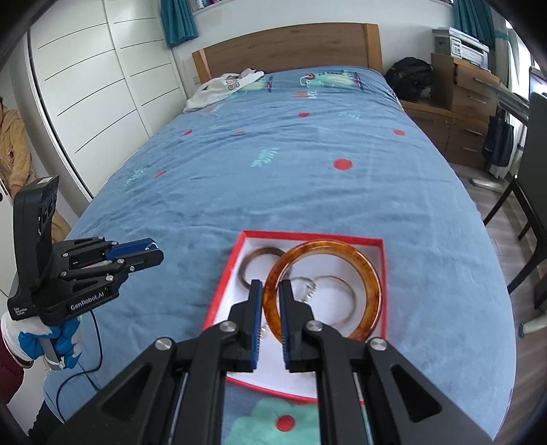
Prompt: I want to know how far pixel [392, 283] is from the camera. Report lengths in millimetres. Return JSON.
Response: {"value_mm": 237}

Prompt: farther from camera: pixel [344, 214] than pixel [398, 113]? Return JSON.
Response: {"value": false}

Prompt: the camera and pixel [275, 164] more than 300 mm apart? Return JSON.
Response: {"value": true}

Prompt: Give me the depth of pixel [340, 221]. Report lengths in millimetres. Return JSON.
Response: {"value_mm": 326}

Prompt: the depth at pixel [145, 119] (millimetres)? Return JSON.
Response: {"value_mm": 1298}

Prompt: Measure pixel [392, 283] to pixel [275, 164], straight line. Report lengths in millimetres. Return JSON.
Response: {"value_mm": 370}

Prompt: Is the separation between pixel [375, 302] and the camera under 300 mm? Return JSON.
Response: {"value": true}

